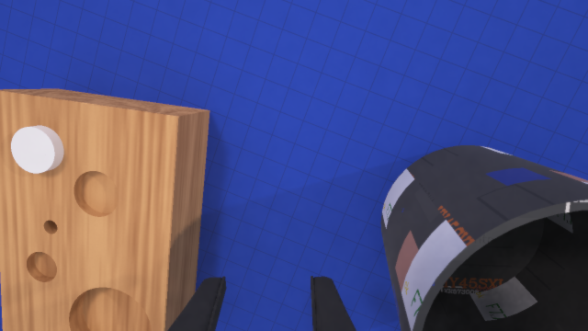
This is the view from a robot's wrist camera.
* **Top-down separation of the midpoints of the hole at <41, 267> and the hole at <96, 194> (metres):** 0.05 m
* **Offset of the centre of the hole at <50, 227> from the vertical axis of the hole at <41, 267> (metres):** 0.02 m
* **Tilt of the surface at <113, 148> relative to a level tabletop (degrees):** 0 deg
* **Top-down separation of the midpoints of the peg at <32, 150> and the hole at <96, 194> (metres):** 0.03 m
